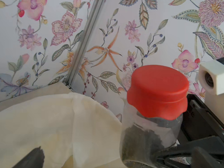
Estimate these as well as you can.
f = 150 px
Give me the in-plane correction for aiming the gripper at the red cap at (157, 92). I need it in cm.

Right: 3.9 centimeters; up: 0.4 centimeters.

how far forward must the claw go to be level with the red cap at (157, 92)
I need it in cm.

6.2 centimeters.

